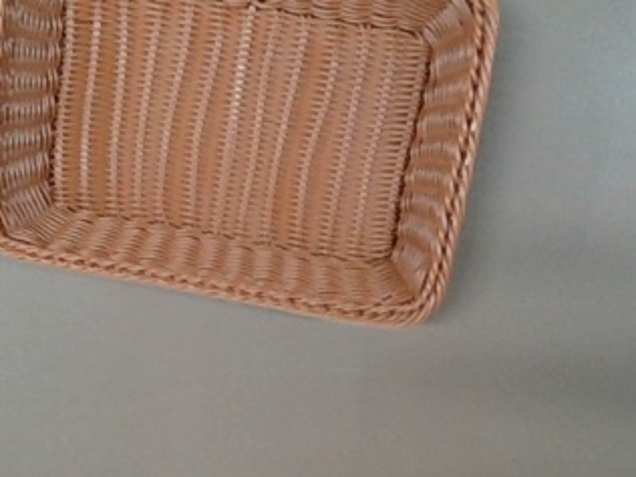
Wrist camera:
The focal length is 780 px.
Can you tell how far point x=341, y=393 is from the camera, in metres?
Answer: 0.629m
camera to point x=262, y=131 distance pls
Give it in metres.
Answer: 0.606m
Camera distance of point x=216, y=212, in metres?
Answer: 0.615m
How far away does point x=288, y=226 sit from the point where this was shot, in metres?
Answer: 0.616m
